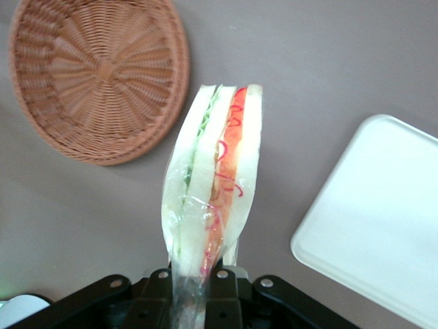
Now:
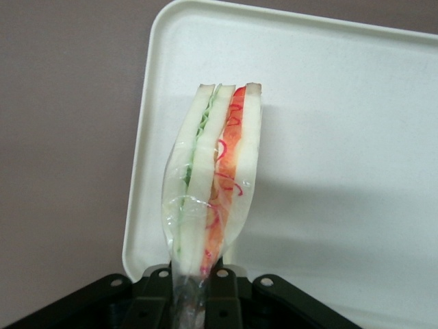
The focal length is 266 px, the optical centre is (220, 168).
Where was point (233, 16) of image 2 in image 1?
[411, 130]
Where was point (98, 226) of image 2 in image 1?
[280, 216]
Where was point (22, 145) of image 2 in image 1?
hidden
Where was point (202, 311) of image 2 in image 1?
moved
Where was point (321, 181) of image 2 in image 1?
[424, 233]
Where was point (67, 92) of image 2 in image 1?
[293, 138]
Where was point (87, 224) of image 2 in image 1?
[274, 213]
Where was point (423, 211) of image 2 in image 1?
out of view
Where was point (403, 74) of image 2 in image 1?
out of view
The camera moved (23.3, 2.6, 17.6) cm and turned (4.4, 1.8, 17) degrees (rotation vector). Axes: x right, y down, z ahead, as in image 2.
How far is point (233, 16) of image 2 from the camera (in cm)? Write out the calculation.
In image 1: (411, 130)
Lens distortion: small
Corrected for the turn = (411, 130) rotated by (-4.4, -1.8, -17) degrees = (380, 100)
Disparity in x = 380 - 233 = 147 px
Pixels from centre = 380 - 220 = 160 px
Depth = (focal length × move right - pixels from centre × move ahead) / disparity = (266 × 23.3 - 160 × 17.6) / 147 = (6197.8 - 2816) / 147 = 3381.8 / 147 = 23.0 cm
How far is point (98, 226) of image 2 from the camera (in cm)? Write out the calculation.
In image 1: (280, 216)
Lens distortion: small
Corrected for the turn = (280, 216) rotated by (-4.4, -1.8, -17) degrees = (287, 218)
Disparity in x = 287 - 98 = 189 px
Pixels from centre = 287 - 220 = 67 px
Depth = (focal length × move right - pixels from centre × move ahead) / disparity = (266 × 23.3 - 67 × 17.6) / 189 = (6197.8 - 1179.2) / 189 = 5018.6 / 189 = 26.6 cm
